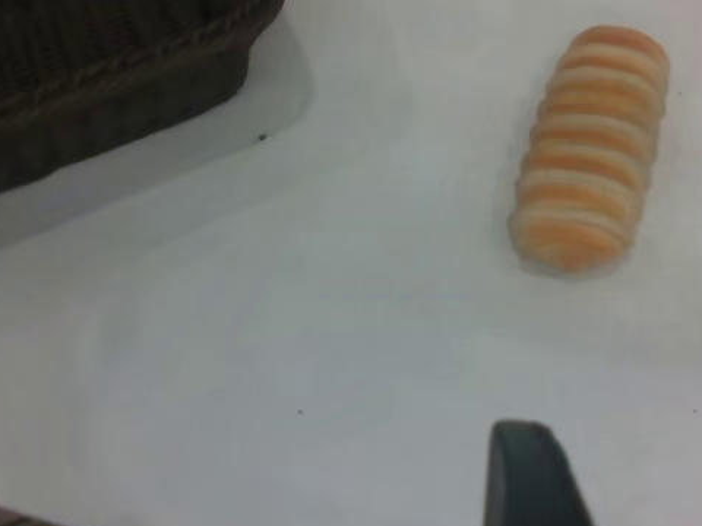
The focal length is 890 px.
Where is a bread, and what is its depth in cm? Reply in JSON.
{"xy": [590, 146], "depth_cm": 45.7}
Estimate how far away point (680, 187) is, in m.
0.48
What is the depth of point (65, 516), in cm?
44.2
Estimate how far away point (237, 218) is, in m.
0.51
